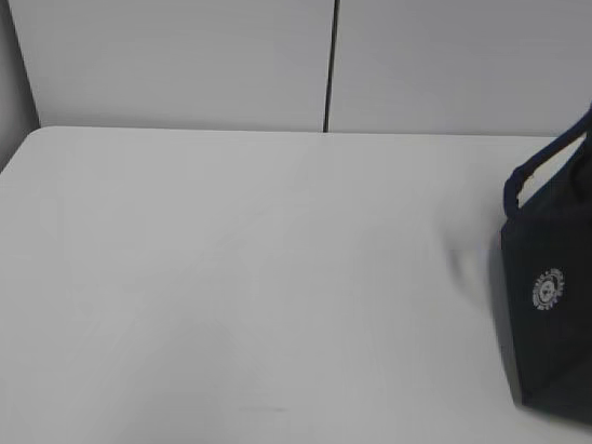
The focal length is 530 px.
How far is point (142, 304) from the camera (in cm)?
42.6
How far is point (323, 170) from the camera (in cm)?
55.8
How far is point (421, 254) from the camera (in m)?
0.473
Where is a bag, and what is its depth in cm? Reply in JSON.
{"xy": [560, 240], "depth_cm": 36.6}
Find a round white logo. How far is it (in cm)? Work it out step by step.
Position in the image: (548, 291)
Edge pixels: (543, 310), (553, 269)
Apparent size = sqrt((553 - 543)^2 + (310 - 269)^2) = 42 px
Real size ≈ 2.9 cm
Depth = focal length * real size / apparent size = 530 * 2.9 / 42 = 36.6 cm
